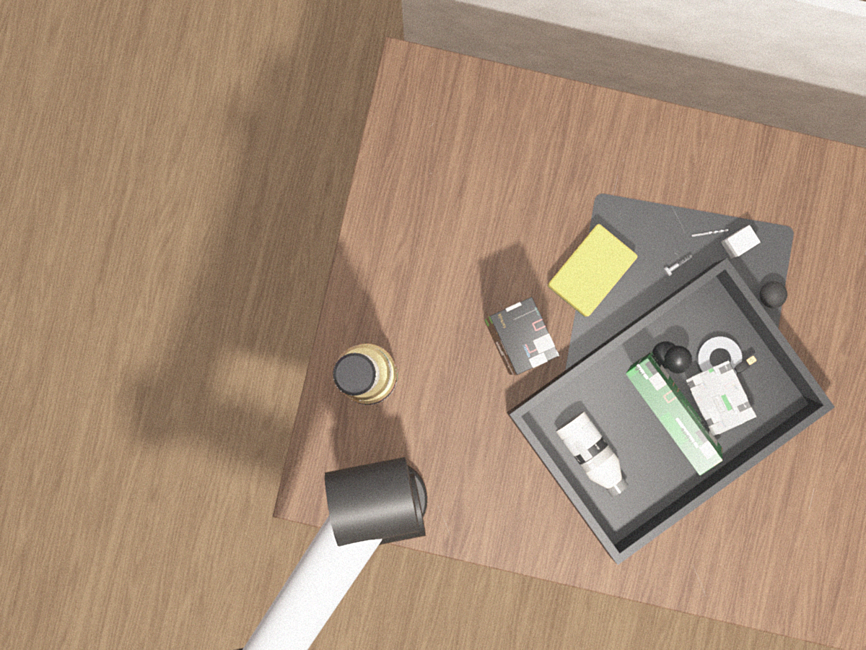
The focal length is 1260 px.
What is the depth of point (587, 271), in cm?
183.3
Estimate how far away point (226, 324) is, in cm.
269.5
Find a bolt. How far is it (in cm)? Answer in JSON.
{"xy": [676, 265], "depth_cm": 185.8}
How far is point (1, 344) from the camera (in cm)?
269.0
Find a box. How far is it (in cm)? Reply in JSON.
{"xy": [721, 398], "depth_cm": 180.7}
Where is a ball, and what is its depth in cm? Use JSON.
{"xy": [773, 295], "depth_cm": 182.9}
